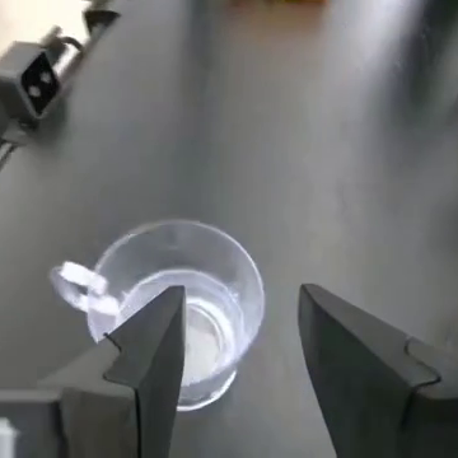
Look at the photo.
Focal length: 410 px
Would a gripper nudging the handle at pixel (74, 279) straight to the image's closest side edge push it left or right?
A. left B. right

A. left

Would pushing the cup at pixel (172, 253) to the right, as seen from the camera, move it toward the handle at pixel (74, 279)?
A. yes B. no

B. no

